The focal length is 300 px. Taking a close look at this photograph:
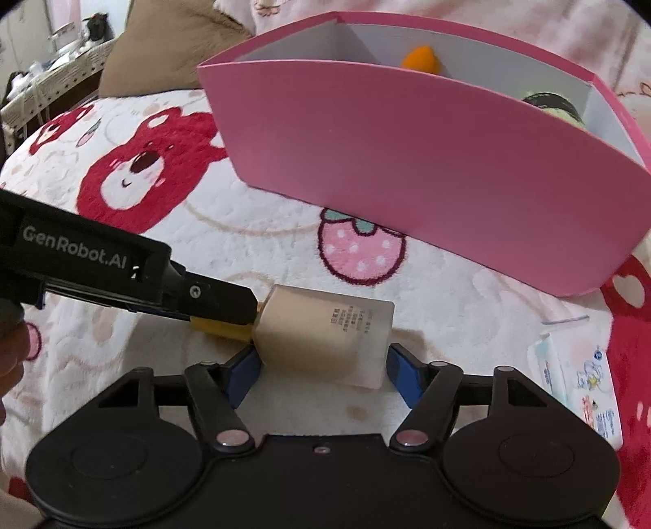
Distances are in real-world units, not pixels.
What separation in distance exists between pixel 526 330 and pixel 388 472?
147 mm

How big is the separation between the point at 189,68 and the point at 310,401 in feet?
1.650

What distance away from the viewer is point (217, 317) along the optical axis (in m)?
0.123

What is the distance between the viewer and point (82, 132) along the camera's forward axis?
1.334 ft

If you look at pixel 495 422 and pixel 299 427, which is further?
pixel 299 427

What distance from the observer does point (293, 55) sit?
0.220 metres

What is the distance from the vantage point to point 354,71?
114mm

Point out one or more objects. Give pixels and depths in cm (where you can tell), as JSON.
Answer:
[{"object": "orange sponge", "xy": [421, 59], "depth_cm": 22.3}, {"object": "beige bottle", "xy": [326, 338], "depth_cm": 12.6}, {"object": "strawberry", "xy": [360, 254], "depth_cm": 18.9}, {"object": "pink box", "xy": [407, 155], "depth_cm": 14.1}, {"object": "brown cushion", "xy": [171, 45], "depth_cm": 36.4}, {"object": "printed tissue packet", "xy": [578, 387]}]

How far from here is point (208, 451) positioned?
5.3 cm

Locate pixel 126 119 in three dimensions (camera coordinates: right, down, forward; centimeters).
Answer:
(-33.6, -28.1, 38.6)

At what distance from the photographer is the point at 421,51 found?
22.3 centimetres

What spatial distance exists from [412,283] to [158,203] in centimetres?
22.6

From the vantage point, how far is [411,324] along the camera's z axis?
15.9cm

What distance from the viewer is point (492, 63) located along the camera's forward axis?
201mm

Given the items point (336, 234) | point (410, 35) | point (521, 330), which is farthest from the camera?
point (410, 35)

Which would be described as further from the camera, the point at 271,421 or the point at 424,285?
the point at 424,285

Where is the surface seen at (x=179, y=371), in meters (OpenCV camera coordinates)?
(-0.081, 0.050, 0.155)

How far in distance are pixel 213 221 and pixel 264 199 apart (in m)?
0.043
